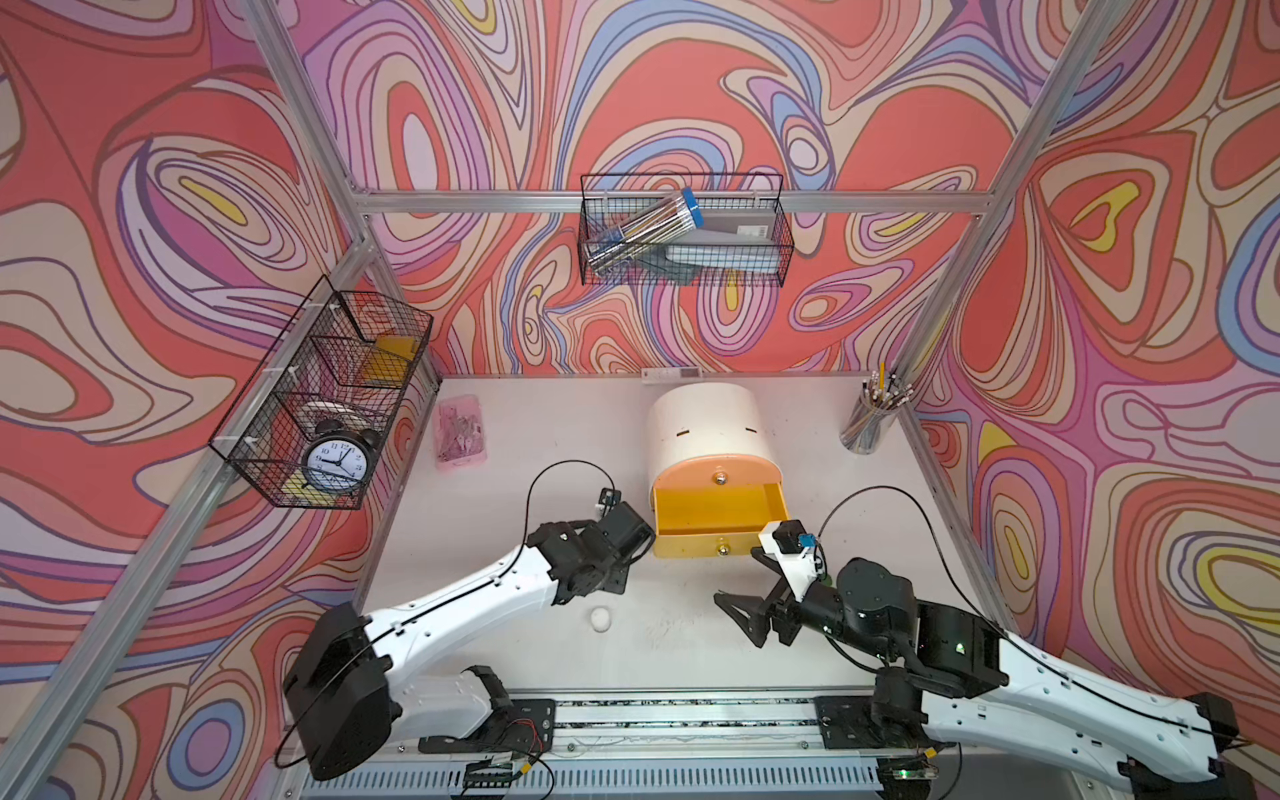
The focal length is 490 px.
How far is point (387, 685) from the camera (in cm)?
40.7
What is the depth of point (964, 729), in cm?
60.0
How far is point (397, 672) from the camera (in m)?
0.412
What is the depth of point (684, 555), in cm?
80.8
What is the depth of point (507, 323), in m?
1.150
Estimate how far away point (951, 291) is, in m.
1.049
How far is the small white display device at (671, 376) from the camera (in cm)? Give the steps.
Real size: about 15.6 cm
Edges: (640, 377), (702, 374)
Size in pixels = sqrt((702 - 640)^2 + (377 - 374)^2) = 62 px
Depth = focal length * real size / size in pixels = 490 * 15.6 / 62 = 123.3 cm
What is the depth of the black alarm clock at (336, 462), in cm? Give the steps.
Real size: about 9.1 cm
Edges: (327, 494), (346, 430)
Size in pixels = sqrt((346 - 327)^2 + (494 - 430)^2) = 67 px
Depth = focal length * real size / size in pixels = 490 * 9.1 / 67 = 66.6 cm
